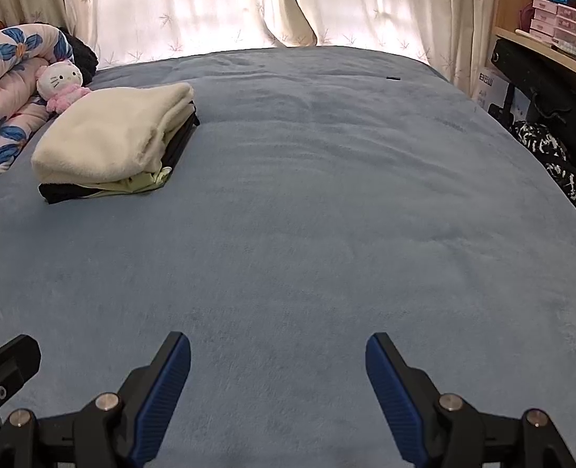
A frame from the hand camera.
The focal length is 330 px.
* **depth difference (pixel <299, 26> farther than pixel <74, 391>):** 89.0 cm
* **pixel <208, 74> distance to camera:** 92.5 cm
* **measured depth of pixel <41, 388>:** 23.5 cm
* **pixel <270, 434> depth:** 22.7 cm
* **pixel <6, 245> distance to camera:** 39.7 cm
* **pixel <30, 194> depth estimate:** 50.4 cm
